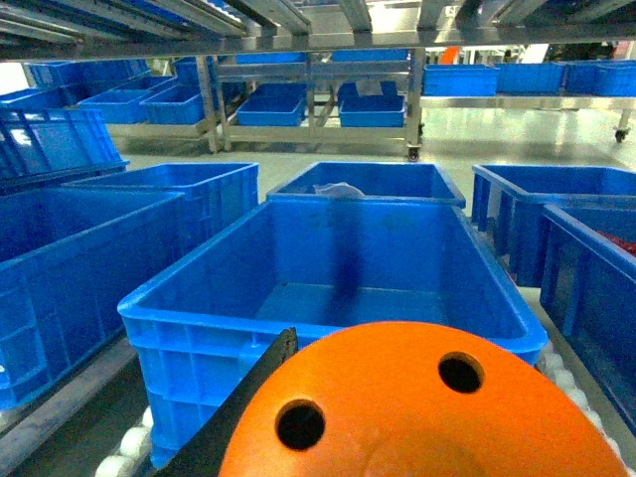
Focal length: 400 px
the spot at (556, 428) or the spot at (22, 393) farther away:
the spot at (22, 393)
farther of the spot at (186, 204) and the spot at (238, 420):
the spot at (186, 204)
the spot at (223, 439) depth estimate:
7.3 cm
